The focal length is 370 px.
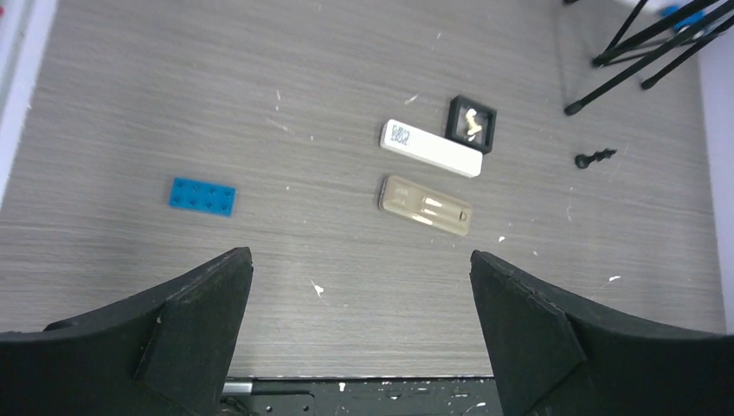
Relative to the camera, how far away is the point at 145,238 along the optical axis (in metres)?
0.396

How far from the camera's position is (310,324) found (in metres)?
0.440

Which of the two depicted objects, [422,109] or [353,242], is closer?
[353,242]

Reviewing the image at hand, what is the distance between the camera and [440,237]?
0.517 meters

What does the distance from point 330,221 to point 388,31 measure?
0.294m

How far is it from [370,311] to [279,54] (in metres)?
0.348

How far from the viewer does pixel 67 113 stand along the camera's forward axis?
1.277 ft

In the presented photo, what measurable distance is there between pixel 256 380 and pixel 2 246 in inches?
11.03

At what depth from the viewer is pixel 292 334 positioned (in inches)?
16.99

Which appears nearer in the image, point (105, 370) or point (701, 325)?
point (105, 370)

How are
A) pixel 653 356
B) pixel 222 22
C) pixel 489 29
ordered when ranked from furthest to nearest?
1. pixel 489 29
2. pixel 222 22
3. pixel 653 356

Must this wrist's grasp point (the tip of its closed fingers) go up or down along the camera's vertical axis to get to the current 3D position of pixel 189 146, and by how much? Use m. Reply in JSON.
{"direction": "up", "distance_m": 0.089}

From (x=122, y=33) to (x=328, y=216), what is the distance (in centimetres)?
31.4

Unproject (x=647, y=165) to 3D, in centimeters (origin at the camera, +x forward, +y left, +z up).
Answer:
(69.0, -52.2, 8.0)

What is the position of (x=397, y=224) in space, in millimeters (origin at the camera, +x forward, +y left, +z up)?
(499, -41, -21)

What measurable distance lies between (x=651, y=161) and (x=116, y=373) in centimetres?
86.6

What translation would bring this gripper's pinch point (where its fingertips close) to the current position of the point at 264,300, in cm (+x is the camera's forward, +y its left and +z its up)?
(27.8, 11.4, -8.6)

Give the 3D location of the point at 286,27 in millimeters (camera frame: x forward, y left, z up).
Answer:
(489, 107, 239)

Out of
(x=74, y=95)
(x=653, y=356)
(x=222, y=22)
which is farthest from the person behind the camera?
(x=222, y=22)

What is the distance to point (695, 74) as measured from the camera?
2.589 feet

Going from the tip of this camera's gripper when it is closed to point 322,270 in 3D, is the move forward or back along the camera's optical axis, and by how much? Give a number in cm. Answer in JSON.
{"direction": "forward", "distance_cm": 30.6}

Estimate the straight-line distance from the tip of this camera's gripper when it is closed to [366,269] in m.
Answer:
0.330

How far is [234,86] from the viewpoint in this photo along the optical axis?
45.4 cm

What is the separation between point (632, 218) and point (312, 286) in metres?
0.579

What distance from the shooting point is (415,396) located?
46.9 cm

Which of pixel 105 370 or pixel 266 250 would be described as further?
pixel 266 250

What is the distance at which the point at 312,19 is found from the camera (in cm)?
50.4
